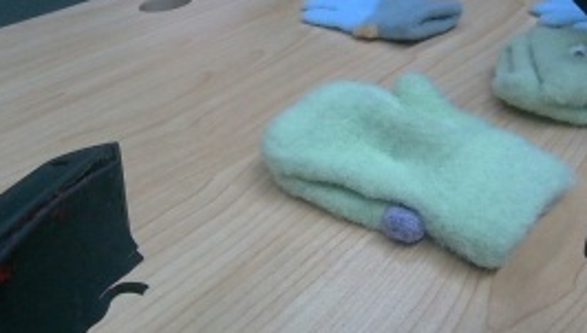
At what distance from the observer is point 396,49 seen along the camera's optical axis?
310 mm

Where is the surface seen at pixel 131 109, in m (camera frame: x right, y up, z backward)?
(-0.095, 0.034, -0.283)

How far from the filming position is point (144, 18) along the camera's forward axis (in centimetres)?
41.6

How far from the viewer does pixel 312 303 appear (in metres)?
0.159

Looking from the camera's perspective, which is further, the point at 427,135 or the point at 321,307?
the point at 427,135

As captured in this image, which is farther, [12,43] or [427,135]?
[12,43]

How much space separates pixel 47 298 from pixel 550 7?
0.360 m

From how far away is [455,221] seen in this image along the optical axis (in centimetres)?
16.0

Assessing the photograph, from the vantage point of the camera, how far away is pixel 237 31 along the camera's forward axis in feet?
1.203

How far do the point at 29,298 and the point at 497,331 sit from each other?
0.127 metres

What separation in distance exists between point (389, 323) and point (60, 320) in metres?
0.102

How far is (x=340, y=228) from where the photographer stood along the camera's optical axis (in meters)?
0.185

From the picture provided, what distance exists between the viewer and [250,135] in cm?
24.6

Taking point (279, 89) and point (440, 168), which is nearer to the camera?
point (440, 168)

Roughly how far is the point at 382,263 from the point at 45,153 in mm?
186

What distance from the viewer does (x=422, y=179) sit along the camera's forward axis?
6.89 inches

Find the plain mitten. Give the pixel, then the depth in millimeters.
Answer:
[413, 170], 179 millimeters

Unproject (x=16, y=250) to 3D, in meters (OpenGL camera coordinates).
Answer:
(-0.037, -0.011, -0.065)
